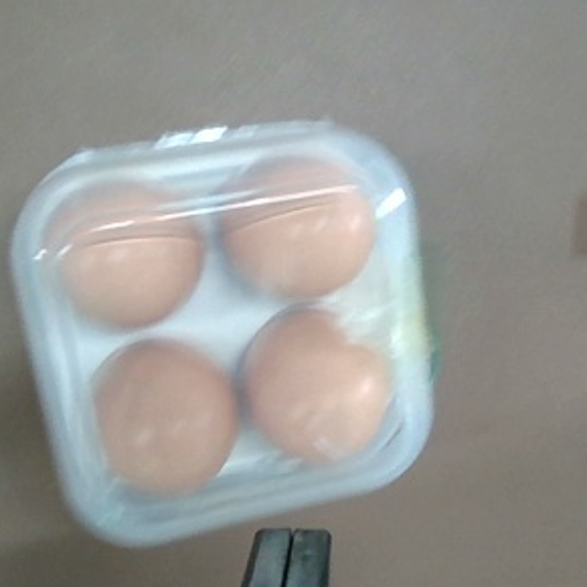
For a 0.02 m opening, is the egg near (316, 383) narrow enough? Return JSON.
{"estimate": false}
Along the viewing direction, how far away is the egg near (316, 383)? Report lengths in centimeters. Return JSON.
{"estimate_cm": 22.9}
